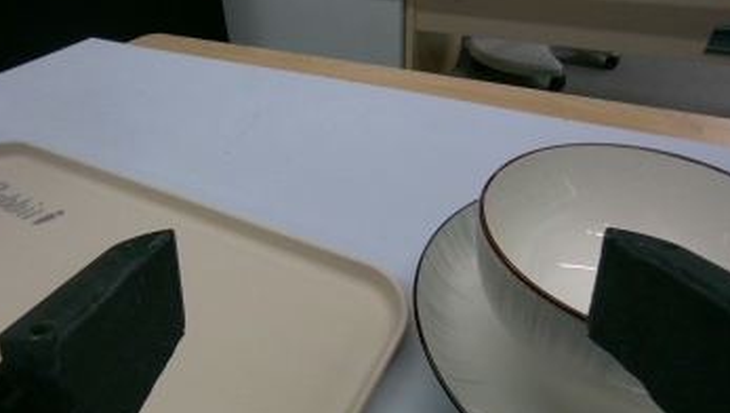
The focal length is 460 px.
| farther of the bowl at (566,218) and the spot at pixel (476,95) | spot at pixel (476,95) |
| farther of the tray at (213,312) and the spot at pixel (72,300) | tray at (213,312) |
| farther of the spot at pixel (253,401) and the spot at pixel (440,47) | spot at pixel (440,47) |
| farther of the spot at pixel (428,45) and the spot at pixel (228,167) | spot at pixel (428,45) |
